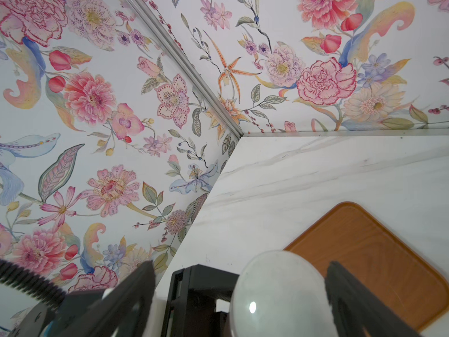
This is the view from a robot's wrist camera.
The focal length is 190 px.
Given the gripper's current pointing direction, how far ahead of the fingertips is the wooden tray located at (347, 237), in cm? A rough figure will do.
25 cm
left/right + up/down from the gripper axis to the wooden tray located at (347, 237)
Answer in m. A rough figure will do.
Right 0.23 m; down 0.23 m
